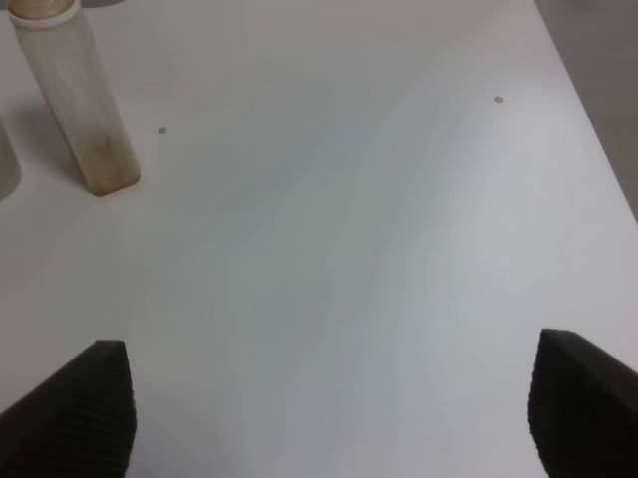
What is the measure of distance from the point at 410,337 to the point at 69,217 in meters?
0.227

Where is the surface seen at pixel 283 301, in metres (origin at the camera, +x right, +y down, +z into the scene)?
(-0.022, 0.036, 0.359)

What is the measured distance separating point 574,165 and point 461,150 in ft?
0.273

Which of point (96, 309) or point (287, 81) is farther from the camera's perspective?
point (287, 81)

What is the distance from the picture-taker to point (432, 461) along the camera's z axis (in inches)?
11.94

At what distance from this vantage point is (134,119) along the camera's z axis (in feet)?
1.491

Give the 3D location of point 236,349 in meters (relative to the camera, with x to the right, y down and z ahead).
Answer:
(-0.047, 0.061, 0.336)

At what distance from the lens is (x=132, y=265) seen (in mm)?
370

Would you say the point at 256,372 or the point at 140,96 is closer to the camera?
the point at 256,372

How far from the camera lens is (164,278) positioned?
1.198 feet

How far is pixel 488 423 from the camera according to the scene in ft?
1.044

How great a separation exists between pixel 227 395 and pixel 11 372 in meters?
0.114

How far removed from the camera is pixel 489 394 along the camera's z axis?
1.078ft

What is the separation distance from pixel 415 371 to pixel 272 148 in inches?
7.80

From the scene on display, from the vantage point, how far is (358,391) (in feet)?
1.064

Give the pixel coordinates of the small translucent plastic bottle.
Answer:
[79, 100]

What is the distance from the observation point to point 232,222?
0.397m
